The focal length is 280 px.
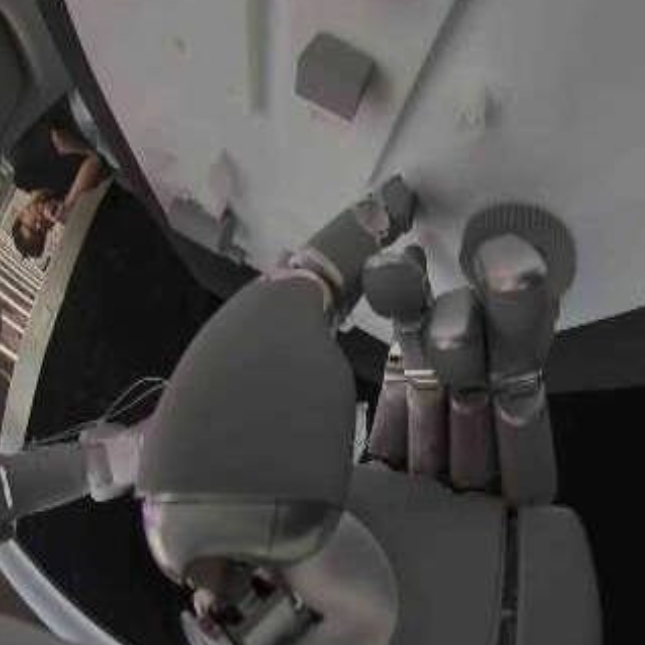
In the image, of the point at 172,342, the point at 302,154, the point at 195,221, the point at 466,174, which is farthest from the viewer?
the point at 172,342

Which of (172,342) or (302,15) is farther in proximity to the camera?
(172,342)

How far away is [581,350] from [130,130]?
1.362 feet

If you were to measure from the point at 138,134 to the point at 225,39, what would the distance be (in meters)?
0.154

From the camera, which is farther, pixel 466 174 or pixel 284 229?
pixel 284 229

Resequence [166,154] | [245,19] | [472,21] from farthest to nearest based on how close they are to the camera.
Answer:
[166,154] → [245,19] → [472,21]

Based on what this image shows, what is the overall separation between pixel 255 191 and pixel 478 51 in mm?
162

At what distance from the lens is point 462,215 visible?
121 mm

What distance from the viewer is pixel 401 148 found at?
10.8 centimetres

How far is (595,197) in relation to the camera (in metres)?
0.070

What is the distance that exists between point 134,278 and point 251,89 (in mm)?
1367

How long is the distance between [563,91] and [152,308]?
1.483 meters

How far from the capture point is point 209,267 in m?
0.503

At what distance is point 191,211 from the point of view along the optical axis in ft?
0.750

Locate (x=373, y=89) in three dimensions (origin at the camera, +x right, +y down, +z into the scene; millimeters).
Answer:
(16, -67, 83)

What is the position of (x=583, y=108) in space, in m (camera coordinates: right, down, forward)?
(0.084, -0.057, 0.051)

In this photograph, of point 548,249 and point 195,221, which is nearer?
point 548,249

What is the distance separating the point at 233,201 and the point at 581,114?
23.3cm

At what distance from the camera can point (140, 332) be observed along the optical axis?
116.0 centimetres

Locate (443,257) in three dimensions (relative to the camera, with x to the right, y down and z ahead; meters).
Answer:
(0.075, -0.033, 0.157)

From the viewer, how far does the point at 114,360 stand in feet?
3.408

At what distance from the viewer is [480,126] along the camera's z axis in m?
0.068

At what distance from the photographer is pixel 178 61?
4.25 inches
